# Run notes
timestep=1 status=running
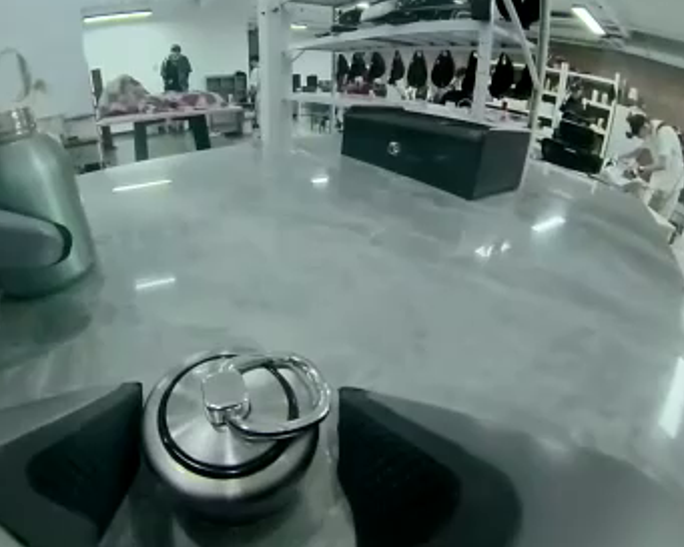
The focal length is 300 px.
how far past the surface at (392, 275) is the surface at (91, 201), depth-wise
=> 56 millimeters.
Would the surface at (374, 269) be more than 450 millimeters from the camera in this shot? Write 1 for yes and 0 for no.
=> 0
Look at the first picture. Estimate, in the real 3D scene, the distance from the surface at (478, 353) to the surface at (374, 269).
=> 86 millimeters.
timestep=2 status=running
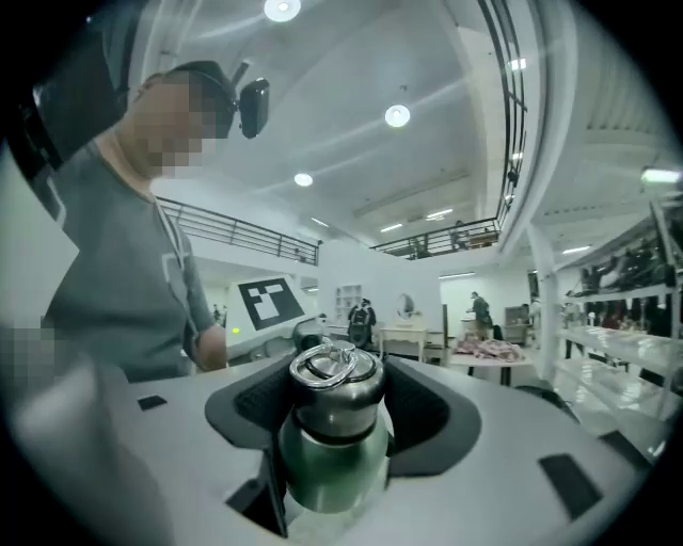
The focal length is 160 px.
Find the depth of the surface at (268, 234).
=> 5033 millimeters.
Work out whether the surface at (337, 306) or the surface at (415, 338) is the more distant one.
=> The surface at (337, 306).
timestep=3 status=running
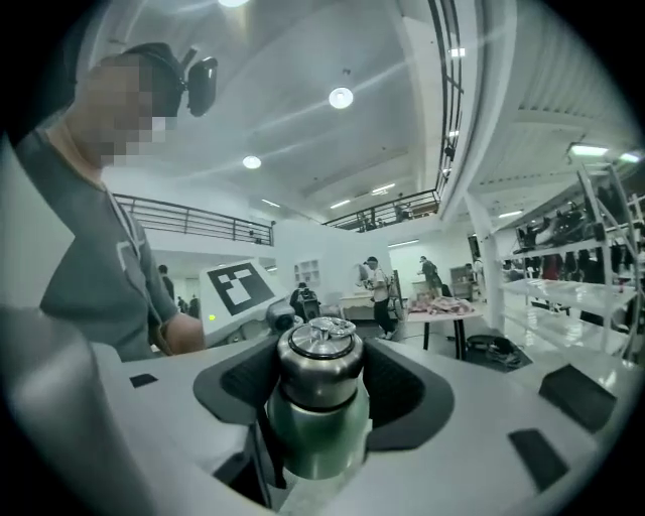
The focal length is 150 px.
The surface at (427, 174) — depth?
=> 5045 millimeters.
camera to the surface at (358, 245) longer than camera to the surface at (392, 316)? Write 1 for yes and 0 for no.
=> 1
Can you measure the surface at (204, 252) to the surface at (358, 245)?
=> 4476 millimeters.
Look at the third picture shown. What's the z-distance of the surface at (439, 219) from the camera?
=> 4070 millimeters.
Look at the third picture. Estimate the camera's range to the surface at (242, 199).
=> 5167 millimeters.
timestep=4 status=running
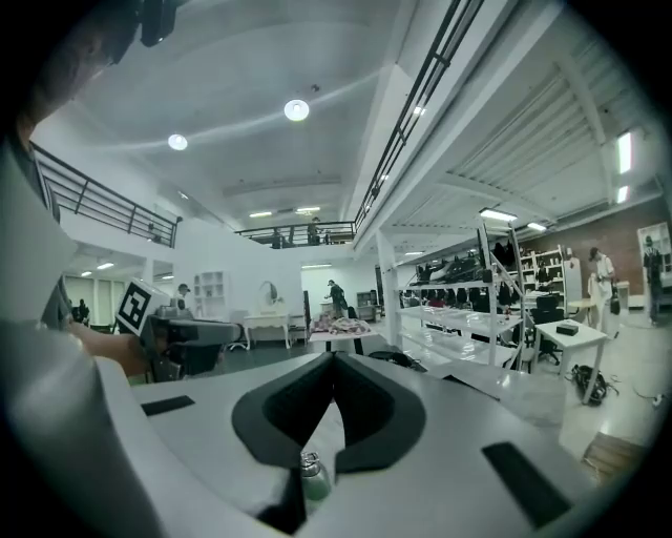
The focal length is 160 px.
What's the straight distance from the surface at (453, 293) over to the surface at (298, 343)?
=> 3415 millimeters.
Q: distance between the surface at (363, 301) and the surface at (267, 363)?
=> 4673 millimeters.
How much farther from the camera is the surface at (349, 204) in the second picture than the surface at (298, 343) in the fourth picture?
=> 2733 millimeters.
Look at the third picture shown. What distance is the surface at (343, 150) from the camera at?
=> 4657 millimeters.
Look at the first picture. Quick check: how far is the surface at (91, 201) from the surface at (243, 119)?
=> 6386 millimeters.
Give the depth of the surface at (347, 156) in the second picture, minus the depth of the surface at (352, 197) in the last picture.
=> -1935 millimeters.
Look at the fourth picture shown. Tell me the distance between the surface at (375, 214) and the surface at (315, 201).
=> 5212 millimeters.
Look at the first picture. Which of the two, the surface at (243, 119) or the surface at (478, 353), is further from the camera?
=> The surface at (243, 119).
